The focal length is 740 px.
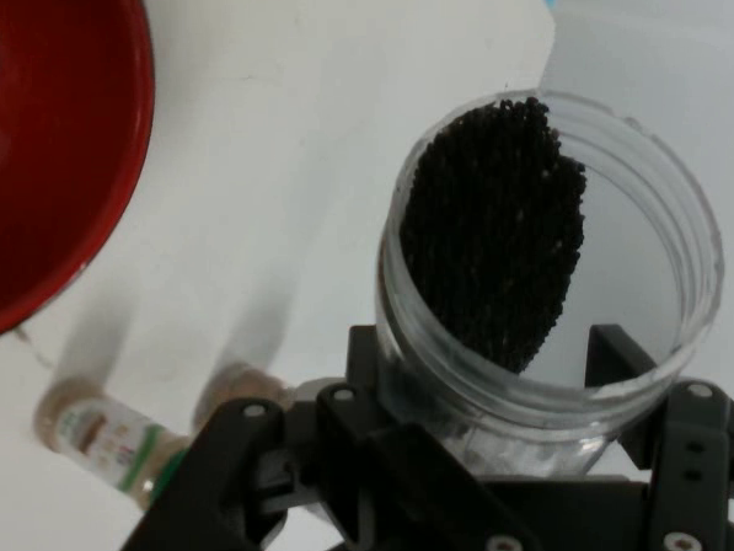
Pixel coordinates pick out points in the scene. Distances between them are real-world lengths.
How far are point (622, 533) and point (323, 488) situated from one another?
2.28 inches

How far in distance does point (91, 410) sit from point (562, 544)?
294 millimetres

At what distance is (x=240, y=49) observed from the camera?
39.6 centimetres

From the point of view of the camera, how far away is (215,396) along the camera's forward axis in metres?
0.470

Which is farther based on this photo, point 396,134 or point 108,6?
point 396,134

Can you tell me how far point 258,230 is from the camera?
1.514 ft

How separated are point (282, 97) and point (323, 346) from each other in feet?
0.714

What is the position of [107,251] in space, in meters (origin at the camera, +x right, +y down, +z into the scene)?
(-0.126, -0.012, 0.362)

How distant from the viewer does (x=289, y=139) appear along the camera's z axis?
459 millimetres

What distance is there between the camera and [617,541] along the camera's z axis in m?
0.106

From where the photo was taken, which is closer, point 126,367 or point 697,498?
point 697,498

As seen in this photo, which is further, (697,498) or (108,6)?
(108,6)

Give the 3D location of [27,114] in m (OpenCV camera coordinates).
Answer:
(-0.126, -0.060, 0.279)

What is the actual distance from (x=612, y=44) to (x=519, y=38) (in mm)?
376

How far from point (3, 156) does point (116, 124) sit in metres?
0.044

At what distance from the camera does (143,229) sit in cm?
37.7

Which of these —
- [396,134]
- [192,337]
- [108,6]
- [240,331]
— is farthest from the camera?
[396,134]

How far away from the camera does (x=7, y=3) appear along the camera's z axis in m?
0.260

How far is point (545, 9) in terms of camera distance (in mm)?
763

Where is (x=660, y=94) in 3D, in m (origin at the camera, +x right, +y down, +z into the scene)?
(0.400, -0.247, 1.020)

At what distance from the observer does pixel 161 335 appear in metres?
0.416

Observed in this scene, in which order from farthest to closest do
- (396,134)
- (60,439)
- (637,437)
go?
1. (396,134)
2. (60,439)
3. (637,437)
